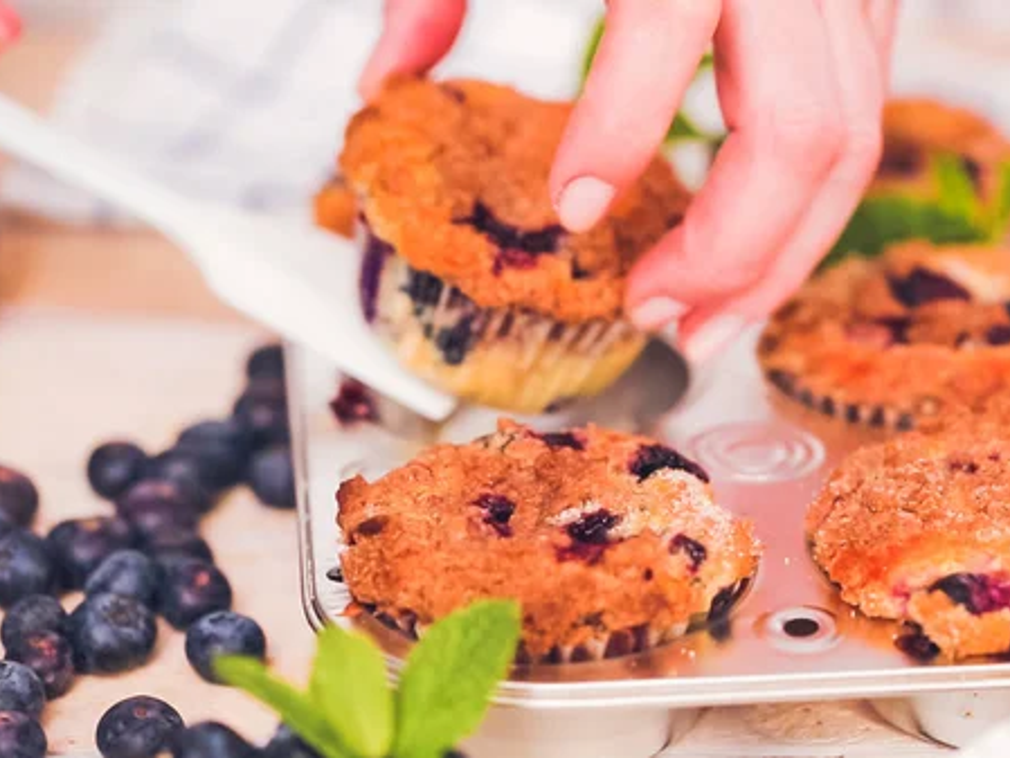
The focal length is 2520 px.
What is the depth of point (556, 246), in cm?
49.8
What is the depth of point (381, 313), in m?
0.511
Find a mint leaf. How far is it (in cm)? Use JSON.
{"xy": [898, 228], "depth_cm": 57.3}
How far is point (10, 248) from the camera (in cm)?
63.7
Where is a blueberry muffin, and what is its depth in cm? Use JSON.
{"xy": [549, 538], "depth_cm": 42.9}
